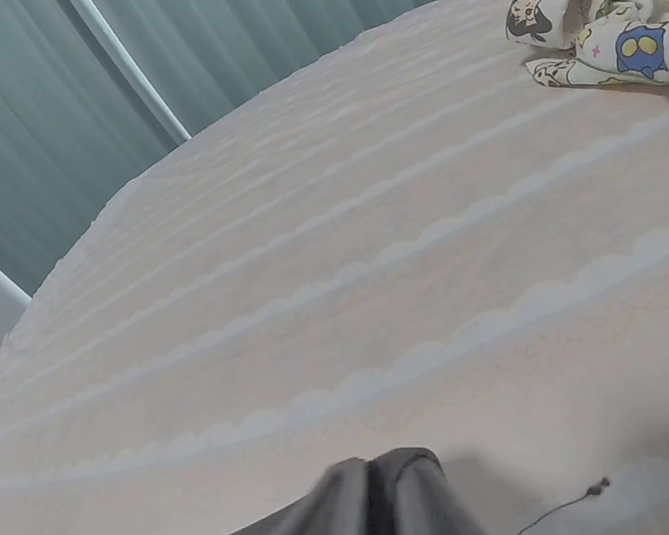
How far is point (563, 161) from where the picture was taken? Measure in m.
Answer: The depth is 0.182 m.
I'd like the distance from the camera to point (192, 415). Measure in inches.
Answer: 7.8 in.
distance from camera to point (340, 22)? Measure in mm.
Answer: The camera is 1221 mm from point (340, 22).
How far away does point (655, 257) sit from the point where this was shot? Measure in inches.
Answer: It's 4.6 in away.
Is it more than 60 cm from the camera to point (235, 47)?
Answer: yep
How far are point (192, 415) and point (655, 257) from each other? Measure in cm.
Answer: Roughly 24.7 cm.
